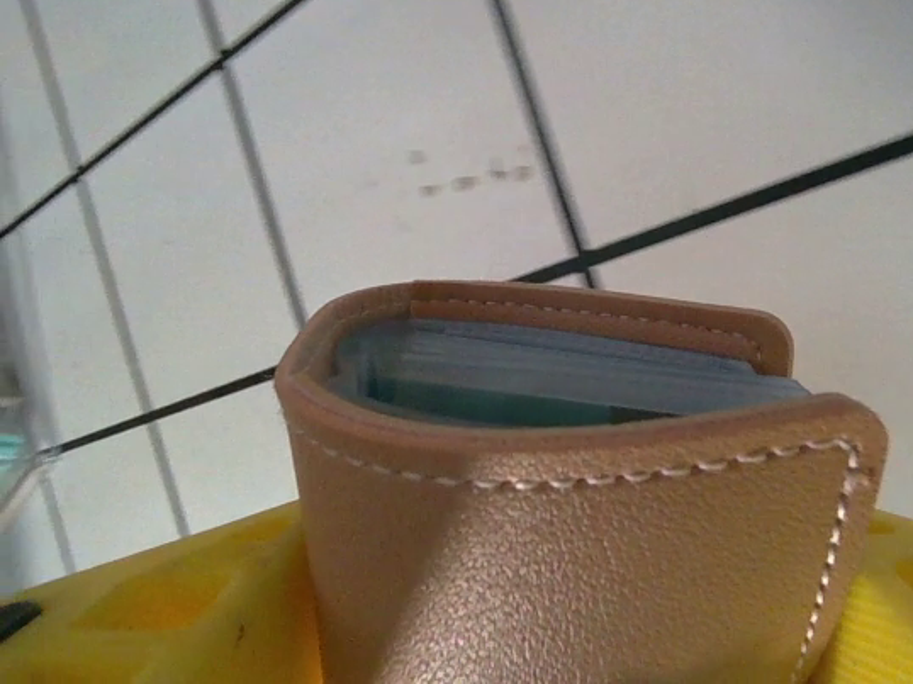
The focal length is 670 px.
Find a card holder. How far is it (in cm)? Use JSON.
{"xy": [684, 547], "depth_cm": 5.5}
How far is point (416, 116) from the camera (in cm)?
17.8
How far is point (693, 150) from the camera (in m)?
0.143
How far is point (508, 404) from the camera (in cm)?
7.1
